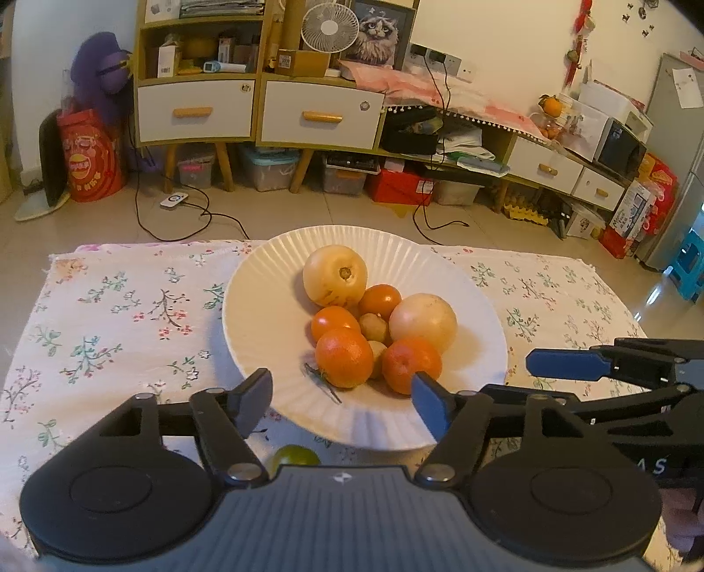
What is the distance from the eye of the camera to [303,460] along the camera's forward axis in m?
0.162

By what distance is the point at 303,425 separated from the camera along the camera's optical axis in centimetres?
15.6

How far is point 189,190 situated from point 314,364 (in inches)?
39.28

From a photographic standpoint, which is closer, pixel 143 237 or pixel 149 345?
pixel 149 345

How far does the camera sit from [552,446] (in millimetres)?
58

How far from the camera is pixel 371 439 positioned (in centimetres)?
16.0

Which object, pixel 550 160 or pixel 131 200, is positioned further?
pixel 550 160

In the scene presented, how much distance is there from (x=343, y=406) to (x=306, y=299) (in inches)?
3.96

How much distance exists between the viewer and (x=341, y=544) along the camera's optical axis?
0.132ft

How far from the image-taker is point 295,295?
254 mm

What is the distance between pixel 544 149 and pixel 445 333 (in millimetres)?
1275

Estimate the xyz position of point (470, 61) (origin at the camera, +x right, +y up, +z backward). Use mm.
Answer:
(528, 984, -1001)

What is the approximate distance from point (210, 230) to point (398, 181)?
649 mm

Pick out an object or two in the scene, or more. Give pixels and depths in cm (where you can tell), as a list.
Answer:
- white ribbed plate [264,304]: 22.9 cm
- floral tablecloth [110,317]: 21.9 cm
- green lime [294,458]

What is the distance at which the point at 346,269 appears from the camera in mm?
242

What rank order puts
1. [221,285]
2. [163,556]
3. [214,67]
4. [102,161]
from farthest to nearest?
[102,161], [214,67], [221,285], [163,556]

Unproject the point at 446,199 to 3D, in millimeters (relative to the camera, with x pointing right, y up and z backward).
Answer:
(410, 399, -1194)

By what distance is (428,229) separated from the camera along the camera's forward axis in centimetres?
105.7
